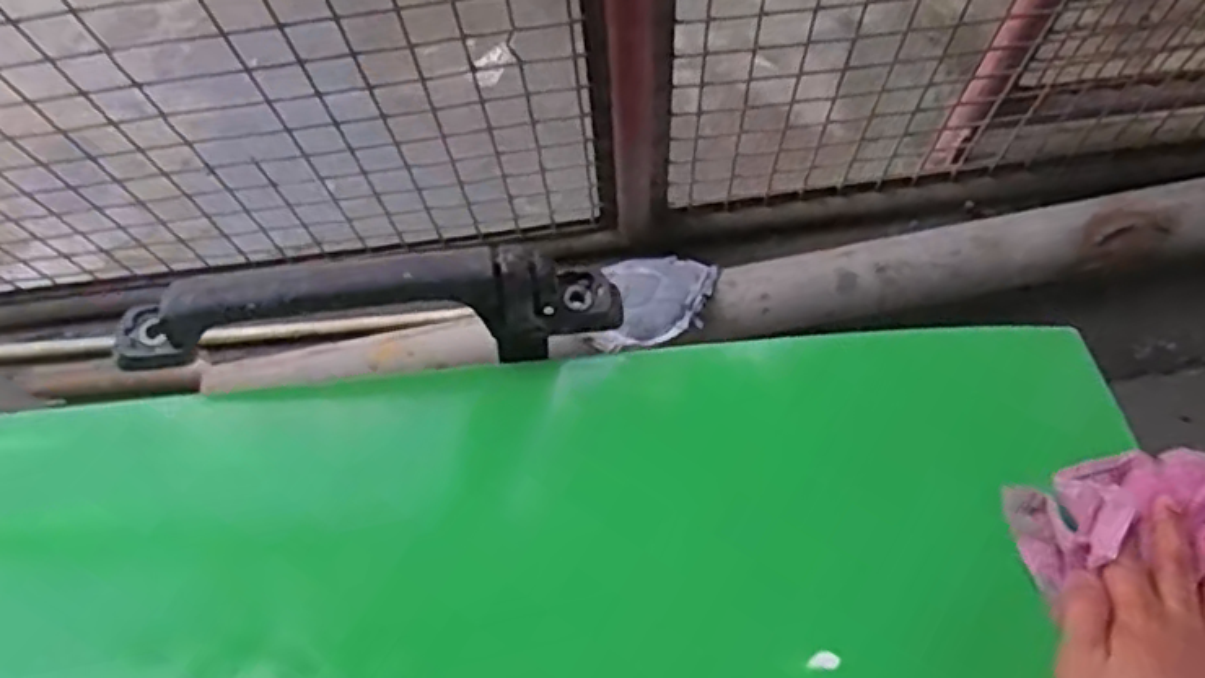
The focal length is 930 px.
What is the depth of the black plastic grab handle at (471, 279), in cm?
52.2
